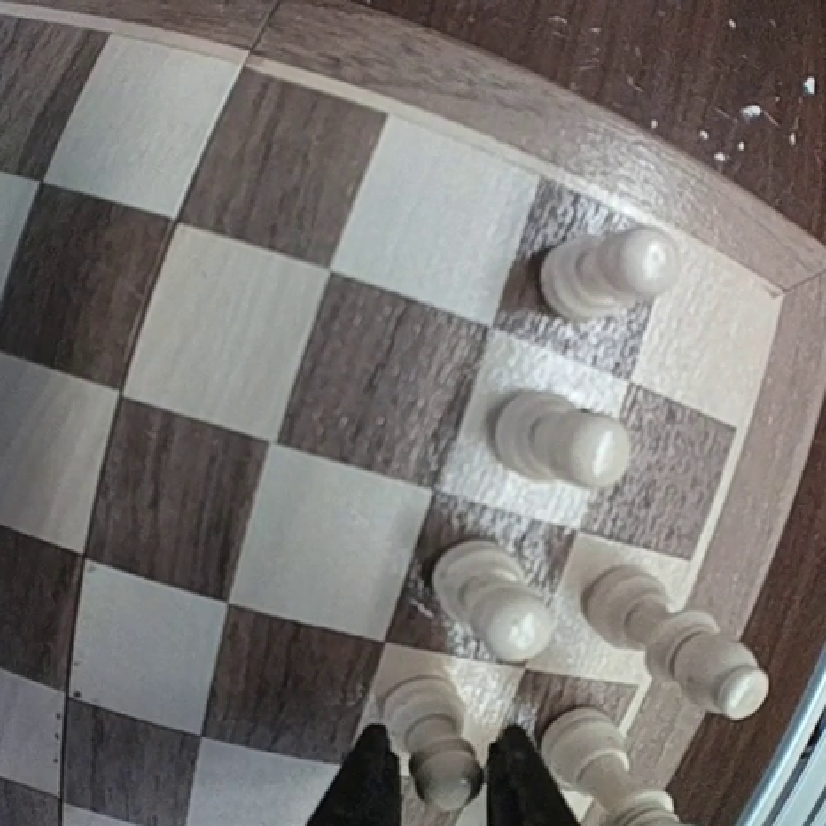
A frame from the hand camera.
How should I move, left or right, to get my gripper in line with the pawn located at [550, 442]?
right
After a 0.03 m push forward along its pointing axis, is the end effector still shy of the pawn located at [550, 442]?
no
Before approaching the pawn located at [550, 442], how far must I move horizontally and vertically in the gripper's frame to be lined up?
right: 0.016 m, up: 0.050 m
